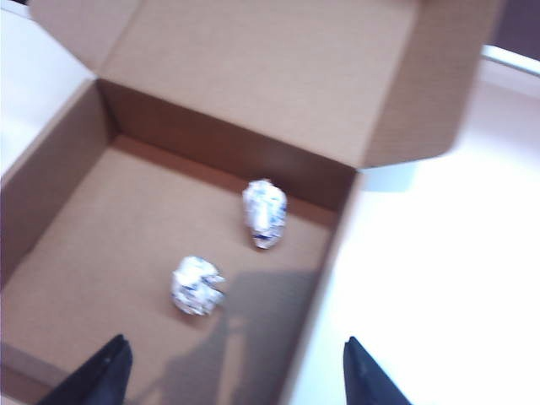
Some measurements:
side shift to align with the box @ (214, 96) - Left by 37 millimeters.
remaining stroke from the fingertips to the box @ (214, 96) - 201 millimeters.
